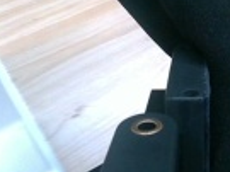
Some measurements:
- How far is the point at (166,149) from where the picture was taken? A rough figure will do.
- 0.07m
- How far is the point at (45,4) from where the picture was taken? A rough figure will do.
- 0.43m
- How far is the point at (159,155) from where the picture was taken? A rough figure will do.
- 0.07m
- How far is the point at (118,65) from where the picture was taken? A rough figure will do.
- 0.38m
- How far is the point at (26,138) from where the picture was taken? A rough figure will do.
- 0.34m
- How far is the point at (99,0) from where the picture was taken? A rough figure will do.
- 0.43m
